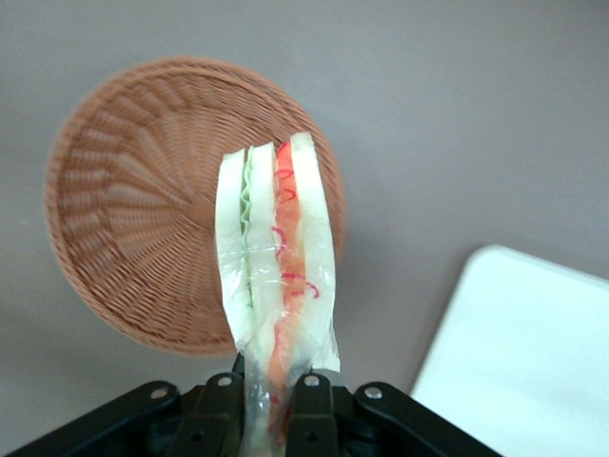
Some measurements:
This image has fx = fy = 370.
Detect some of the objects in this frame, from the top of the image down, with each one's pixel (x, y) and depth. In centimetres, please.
- brown wicker basket: [131, 184]; 39.2 cm
- white rectangular board: [518, 358]; 44.5 cm

